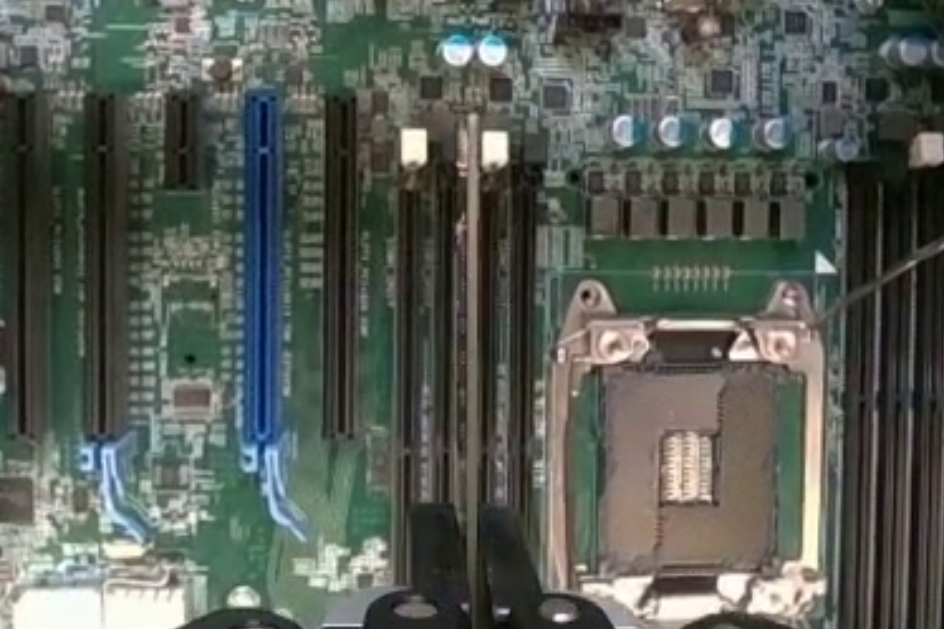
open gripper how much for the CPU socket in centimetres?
7.7 centimeters.
